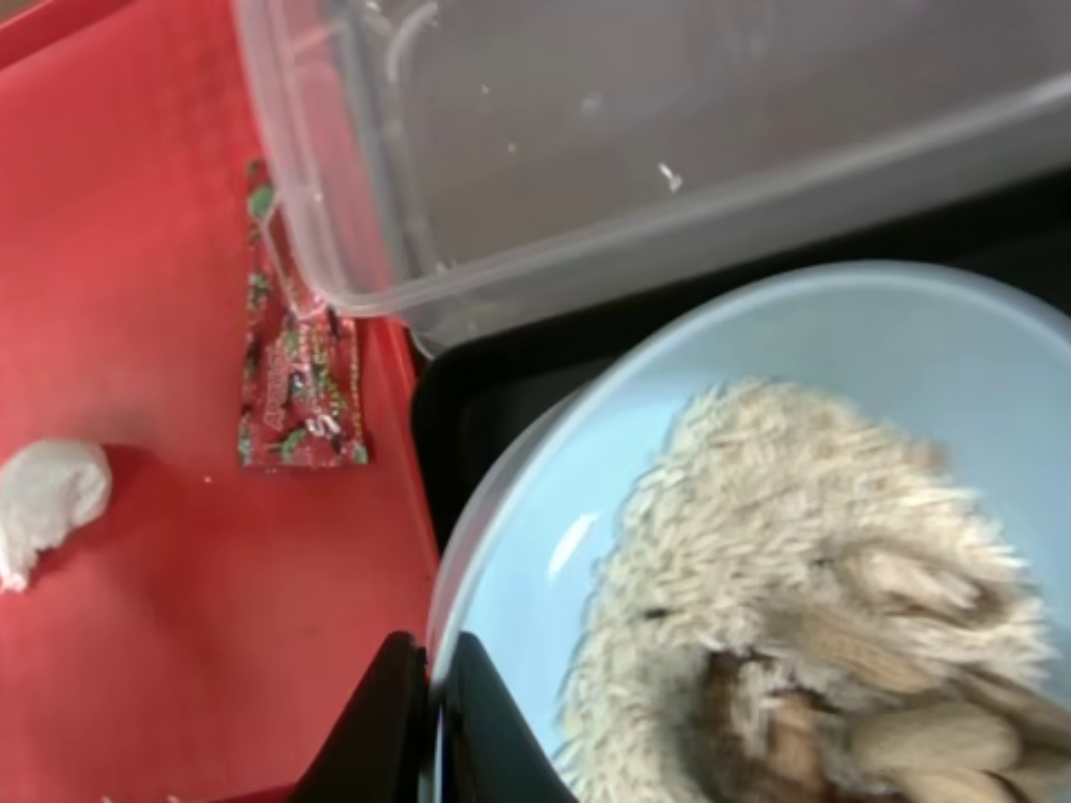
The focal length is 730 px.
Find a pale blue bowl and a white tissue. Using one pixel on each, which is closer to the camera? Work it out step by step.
Pale blue bowl: at (924, 342), depth ≈ 10.8 cm
White tissue: at (52, 478), depth ≈ 30.1 cm
Comparison: 10.8 < 30.1
Closer to the camera: pale blue bowl
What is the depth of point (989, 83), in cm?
25.1
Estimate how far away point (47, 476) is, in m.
0.30
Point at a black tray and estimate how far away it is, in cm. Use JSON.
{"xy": [1054, 235], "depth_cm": 24.1}
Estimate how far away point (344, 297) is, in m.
0.20
